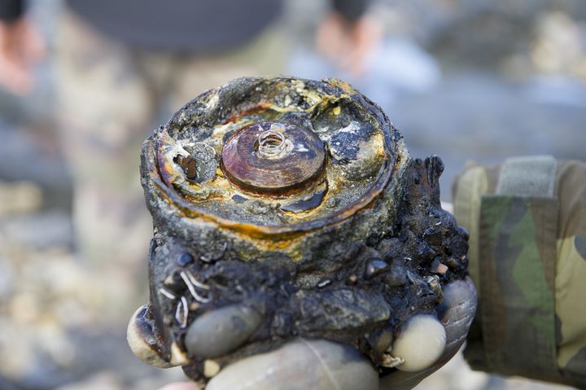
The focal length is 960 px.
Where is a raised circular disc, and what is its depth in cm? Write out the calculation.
Location: (273, 157)
Edge pixels: (221, 159), (325, 156)
Apparent size = √((325 - 221)² + (159 - 156)²) = 104 px
Physical size ≈ 4.8 cm
Distance = focal length · physical size / apparent size = 960 · 4.8 / 104 = 44.3 cm
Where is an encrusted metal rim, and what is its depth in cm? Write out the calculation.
Location: (280, 229)
Edge pixels: (158, 195), (395, 170)
Apparent size = √((395 - 158)² + (195 - 170)²) = 238 px
Physical size ≈ 10.6 cm
Distance = focal length · physical size / apparent size = 960 · 10.6 / 238 = 42.8 cm
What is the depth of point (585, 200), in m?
0.507
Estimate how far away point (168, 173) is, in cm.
44.0
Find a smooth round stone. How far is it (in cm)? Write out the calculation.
Location: (221, 330)
Edge pixels: (186, 347), (259, 313)
Apparent size = √((259 - 186)² + (347 - 313)²) = 81 px
Physical size ≈ 3.3 cm
Distance = focal length · physical size / apparent size = 960 · 3.3 / 81 = 39.1 cm
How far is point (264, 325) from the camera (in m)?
0.407
